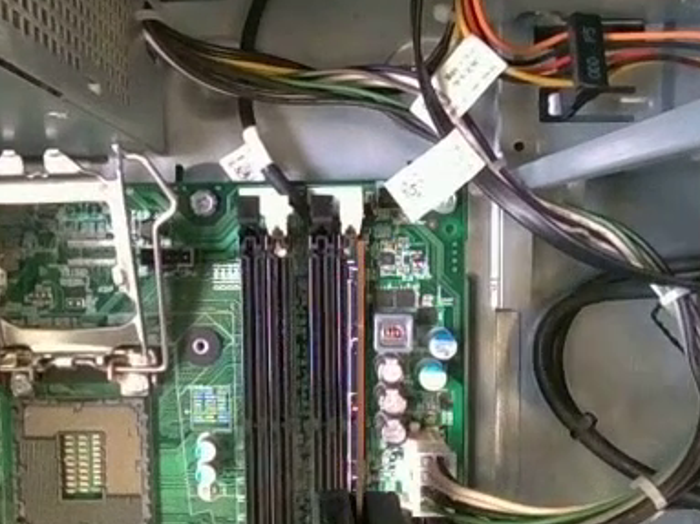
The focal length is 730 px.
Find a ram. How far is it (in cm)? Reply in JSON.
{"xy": [357, 375], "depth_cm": 21.1}
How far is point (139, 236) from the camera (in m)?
0.215
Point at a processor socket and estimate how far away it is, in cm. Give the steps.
Location: (79, 468)
Endpoints: (19, 467), (148, 465)
Span in the image = √((148 - 19)² + (467 - 465)²) = 129 px
Physical span ≈ 4.0 cm
Distance = focal length · physical span / span in the image = 730 · 4.0 / 129 = 22.6 cm
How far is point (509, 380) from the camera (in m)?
0.231
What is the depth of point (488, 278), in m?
0.226
